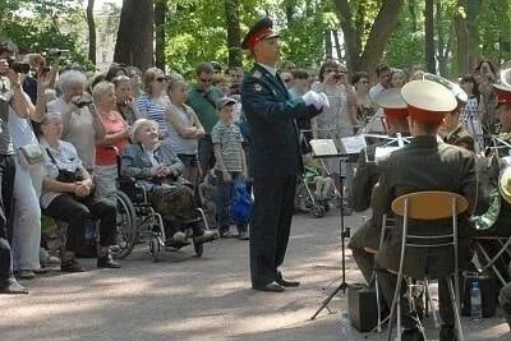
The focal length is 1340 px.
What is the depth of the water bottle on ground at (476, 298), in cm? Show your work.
Endpoints: (474, 276), (476, 320)
Real size ≈ 33.3 cm
Apparent size = √((476 − 474)² + (320 − 276)²) = 44 px
Distance = focal length × real size ÷ apparent size = 1340 × 33.3 ÷ 44 = 1014.1 cm
